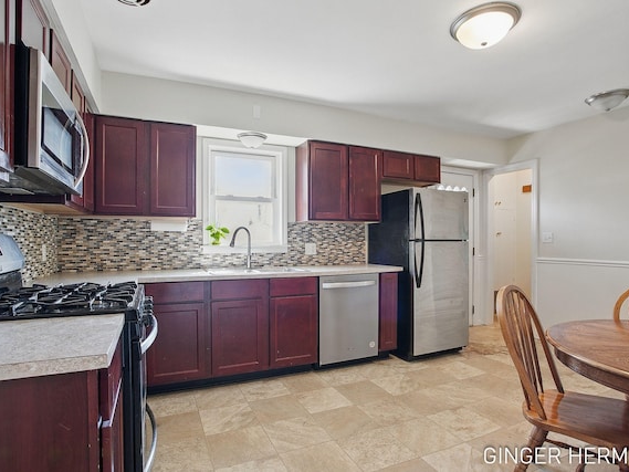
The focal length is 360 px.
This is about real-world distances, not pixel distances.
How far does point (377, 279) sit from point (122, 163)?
2.32 meters

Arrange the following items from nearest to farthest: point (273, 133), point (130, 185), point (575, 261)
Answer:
point (130, 185), point (273, 133), point (575, 261)

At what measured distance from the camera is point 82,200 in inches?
90.1

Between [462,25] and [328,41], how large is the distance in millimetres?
811

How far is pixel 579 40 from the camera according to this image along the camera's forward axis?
2.34 meters

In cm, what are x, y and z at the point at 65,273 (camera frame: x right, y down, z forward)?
(-189, 29, 273)

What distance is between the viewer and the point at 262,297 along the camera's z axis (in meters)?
2.89

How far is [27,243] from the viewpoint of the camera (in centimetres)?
217

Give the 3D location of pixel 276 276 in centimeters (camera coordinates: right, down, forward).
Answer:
(-31, 33, 293)

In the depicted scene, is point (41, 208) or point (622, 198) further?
point (622, 198)

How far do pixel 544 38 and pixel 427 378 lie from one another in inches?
102

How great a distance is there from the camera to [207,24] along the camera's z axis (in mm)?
2198

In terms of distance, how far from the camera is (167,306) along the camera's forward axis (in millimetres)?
2590

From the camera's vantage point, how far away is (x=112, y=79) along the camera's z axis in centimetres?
277

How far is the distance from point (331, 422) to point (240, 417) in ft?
1.90

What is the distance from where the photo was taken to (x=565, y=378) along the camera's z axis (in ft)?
9.61

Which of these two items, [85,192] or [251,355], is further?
[251,355]

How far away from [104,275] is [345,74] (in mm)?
2354

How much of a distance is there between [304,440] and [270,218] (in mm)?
2137

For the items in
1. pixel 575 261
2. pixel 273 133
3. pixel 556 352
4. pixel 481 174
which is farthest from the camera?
pixel 481 174

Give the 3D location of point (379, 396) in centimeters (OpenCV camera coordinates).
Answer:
(47, 116, 263)

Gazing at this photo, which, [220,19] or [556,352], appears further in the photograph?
[220,19]

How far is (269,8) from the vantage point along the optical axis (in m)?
2.05
